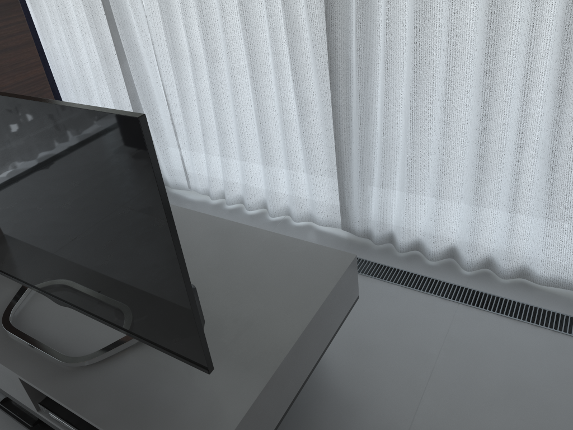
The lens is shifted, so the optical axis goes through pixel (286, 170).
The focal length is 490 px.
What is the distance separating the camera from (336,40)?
2.11 m

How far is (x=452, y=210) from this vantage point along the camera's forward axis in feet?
7.33

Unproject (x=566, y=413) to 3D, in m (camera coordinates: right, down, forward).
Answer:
(0.94, 0.81, 1.66)

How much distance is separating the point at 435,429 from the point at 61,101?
154 cm

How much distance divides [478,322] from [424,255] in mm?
439

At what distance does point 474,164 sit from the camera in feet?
6.64

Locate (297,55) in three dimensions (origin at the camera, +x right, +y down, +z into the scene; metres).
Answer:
(0.05, -0.53, 2.26)

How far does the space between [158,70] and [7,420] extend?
1.81 meters

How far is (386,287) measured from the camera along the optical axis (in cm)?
227

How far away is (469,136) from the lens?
2.03m

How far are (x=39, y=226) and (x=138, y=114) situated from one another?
652 mm

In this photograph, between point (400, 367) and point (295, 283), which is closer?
point (295, 283)

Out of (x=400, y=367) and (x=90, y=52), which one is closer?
(x=400, y=367)

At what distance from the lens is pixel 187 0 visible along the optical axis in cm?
248

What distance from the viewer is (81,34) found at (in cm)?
299

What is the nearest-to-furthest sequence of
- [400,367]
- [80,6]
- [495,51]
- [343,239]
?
[495,51], [400,367], [343,239], [80,6]

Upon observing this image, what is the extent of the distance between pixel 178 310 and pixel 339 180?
1.42 m

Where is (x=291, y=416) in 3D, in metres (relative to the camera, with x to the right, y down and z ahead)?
(0.02, 0.87, 1.76)

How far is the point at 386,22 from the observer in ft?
6.37

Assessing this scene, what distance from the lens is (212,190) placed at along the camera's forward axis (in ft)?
9.97

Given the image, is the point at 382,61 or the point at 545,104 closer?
the point at 545,104

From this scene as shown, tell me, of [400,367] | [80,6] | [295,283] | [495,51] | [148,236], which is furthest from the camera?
[80,6]

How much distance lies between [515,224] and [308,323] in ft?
3.62
